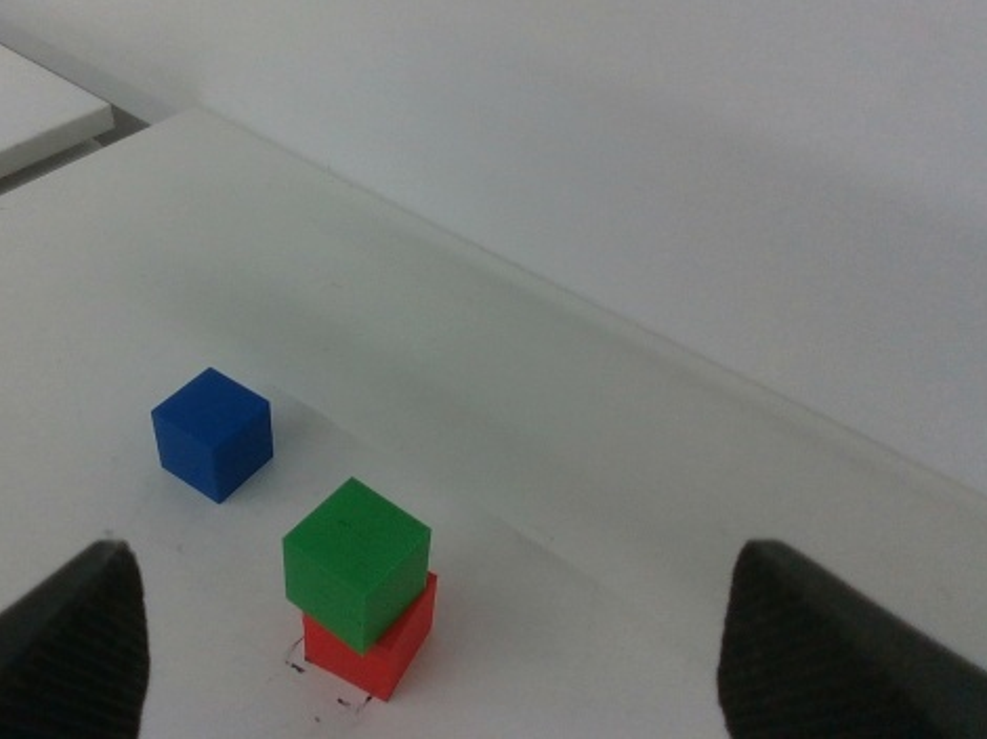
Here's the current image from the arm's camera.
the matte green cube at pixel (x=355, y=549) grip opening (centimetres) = 6.5
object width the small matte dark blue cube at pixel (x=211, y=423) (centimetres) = 7.1
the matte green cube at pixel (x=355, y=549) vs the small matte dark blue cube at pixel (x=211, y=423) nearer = matte green cube
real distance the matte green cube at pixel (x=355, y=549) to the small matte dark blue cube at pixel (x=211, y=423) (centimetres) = 15.3
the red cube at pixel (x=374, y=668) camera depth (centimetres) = 47.0
